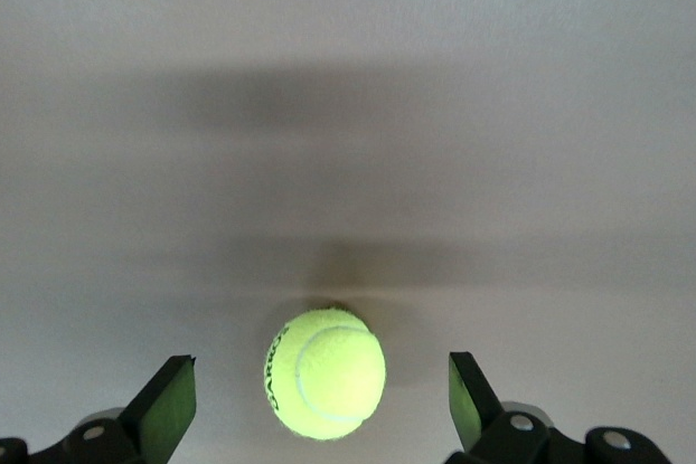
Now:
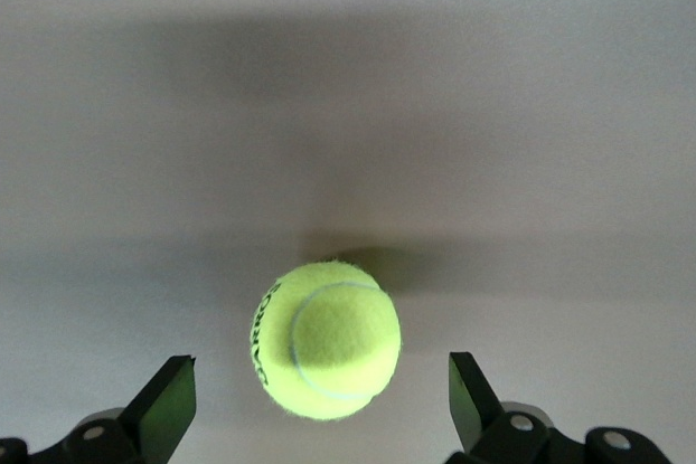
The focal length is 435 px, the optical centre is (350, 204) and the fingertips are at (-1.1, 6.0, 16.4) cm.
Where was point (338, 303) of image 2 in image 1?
[334, 343]
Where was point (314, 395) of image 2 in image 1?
[316, 417]
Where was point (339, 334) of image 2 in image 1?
[335, 369]
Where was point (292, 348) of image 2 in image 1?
[298, 379]
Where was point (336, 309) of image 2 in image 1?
[332, 348]
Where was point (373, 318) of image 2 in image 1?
[362, 355]
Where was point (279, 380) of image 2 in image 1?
[287, 406]
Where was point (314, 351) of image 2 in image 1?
[316, 382]
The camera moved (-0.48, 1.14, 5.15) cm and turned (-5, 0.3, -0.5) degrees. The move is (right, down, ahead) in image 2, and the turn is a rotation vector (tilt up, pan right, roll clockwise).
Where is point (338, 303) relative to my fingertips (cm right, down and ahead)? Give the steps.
In image 1: (334, 343)
Lens distortion: small
With the camera's turn undone = (334, 343) rotated by (5, -0.3, 0.5) degrees = (331, 302)
Parallax in x = 331 - 338 = -7 px, too small to triangulate
Depth ~ 17.3 cm
Right of the camera = (x - centre x) * depth / focal length = (338 - 350) * 17.3 / 435 = -0.5 cm
Down from the camera = (y - centre y) * depth / focal length = (303 - 204) * 17.3 / 435 = 3.9 cm
Offset = (right, down, depth) - fingertips = (-0.5, 3.9, 17.3) - (-1.1, 6.0, 16.4) = (0.6, -2.1, 0.9) cm
Between the fingers? no
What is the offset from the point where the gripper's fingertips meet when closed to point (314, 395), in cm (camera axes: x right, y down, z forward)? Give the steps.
In image 1: (316, 417)
Lens distortion: small
With the camera's turn undone = (316, 417) rotated by (5, -0.3, 0.5) degrees = (313, 372)
Parallax in y = 372 - 395 = -23 px
Pixels from centre = 372 - 204 = 168 px
Depth = (focal length * move down - pixels from centre * move ahead) / parallax = (435 * 1.14 - 168 * 5.15) / (-23) = (495.9 - 865.2) / (-23) = -369.3 / (-23) = 16.1 cm
Right of the camera = (x - centre x) * depth / focal length = (314 - 350) * 16.1 / 435 = -1.3 cm
Down from the camera = (y - centre y) * depth / focal length = (395 - 204) * 16.1 / 435 = 7.1 cm
Offset = (right, down, depth) - fingertips = (-1.3, 7.1, 16.1) - (-1.1, 6.0, 16.4) = (-0.2, 1.1, -0.3) cm
Between the fingers? maybe
